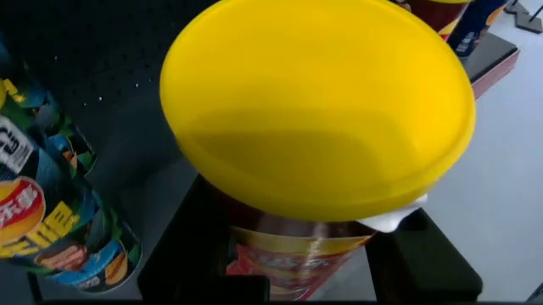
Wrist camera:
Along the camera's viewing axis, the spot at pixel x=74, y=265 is 20 centimeters out.
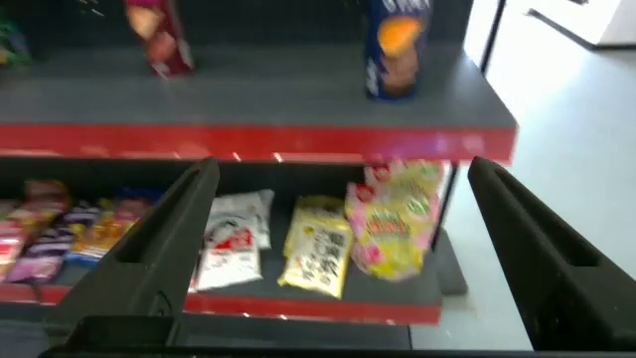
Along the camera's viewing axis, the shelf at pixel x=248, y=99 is 43 centimeters out.
